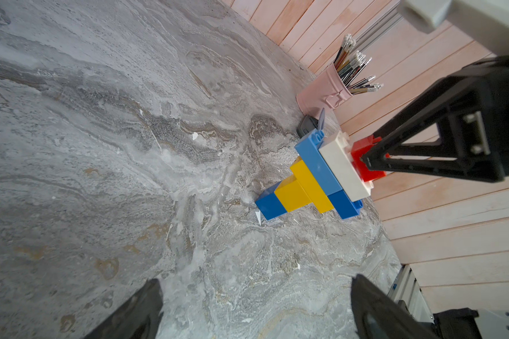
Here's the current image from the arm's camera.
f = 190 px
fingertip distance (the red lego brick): 6 inches
